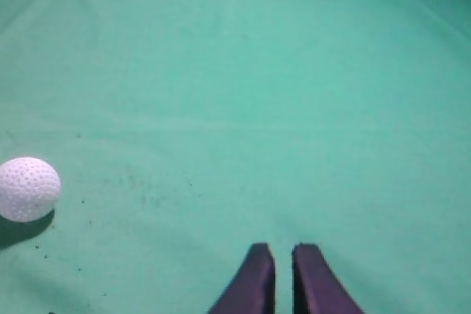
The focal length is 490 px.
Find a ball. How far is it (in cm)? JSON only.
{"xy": [24, 188], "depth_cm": 28.9}
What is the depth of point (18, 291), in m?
0.269
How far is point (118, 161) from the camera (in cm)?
35.7
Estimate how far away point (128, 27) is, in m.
0.538
